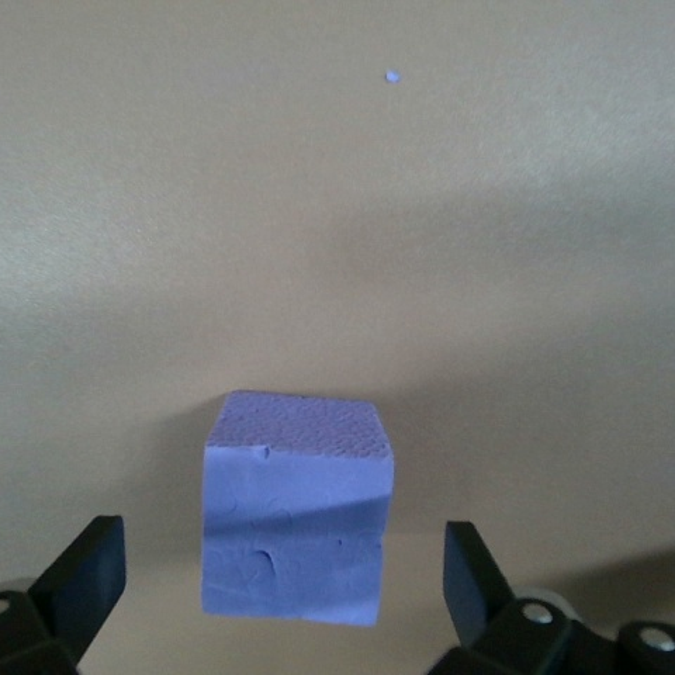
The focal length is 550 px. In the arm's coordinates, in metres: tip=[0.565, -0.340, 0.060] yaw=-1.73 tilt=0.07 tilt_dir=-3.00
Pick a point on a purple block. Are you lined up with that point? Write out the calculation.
Purple block: pixel (297, 481)
Going straight down, the gripper lands at: (286, 534)
Gap right in the image ≈ 0.004 m
Gap up in the image ≈ 0.018 m
Image right, in the arm's axes = (cos(yaw), sin(yaw)) = (cos(-1.73), sin(-1.73)) = (-0.159, -0.987)
Image up, in the arm's axes = (-sin(yaw), cos(yaw)) = (0.987, -0.159)
Move = gap right × image right + gap up × image up = 0.004 × (-0.159, -0.987) + 0.018 × (0.987, -0.159) = (0.017, -0.007) m
Goal = tip + move = (0.565, -0.340) + (0.017, -0.007) = (0.582, -0.347) m
Length of the move = √(0.017² + (-0.007)²) = 0.018 m
Lined up (within 0.02 m)? 0.018 < 0.02, so yes
